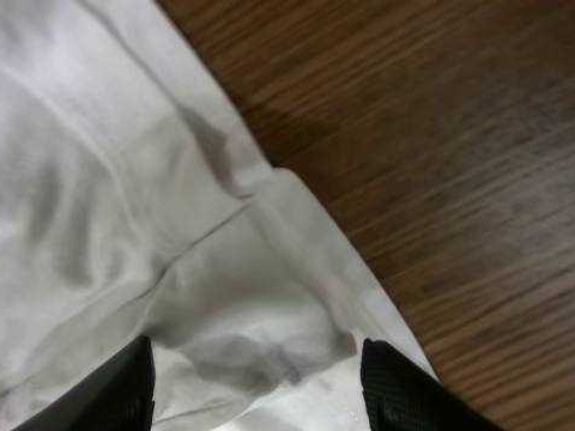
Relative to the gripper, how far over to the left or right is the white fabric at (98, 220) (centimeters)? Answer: 4.7 left
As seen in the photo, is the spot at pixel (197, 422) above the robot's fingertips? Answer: no
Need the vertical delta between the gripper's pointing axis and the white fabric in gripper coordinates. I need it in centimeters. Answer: 2.4 up
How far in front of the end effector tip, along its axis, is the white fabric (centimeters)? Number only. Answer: 2.6
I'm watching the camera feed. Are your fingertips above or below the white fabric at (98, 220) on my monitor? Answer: below
